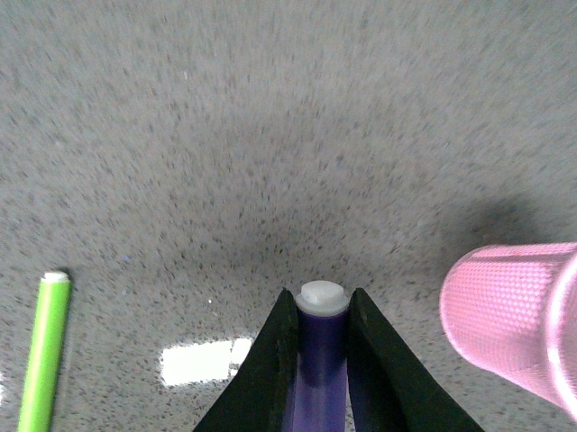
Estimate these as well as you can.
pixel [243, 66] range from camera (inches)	10
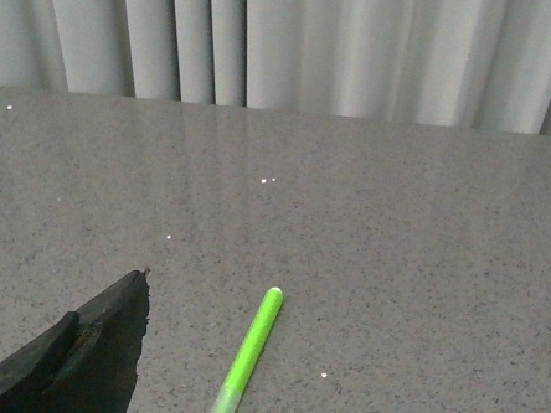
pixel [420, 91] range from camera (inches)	27
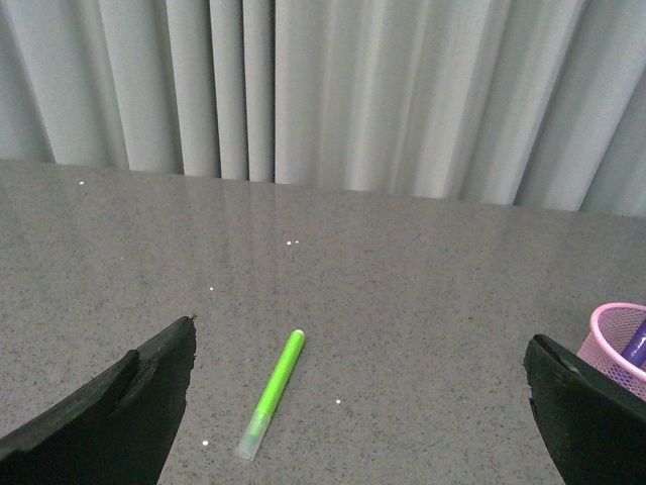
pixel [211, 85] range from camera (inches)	26
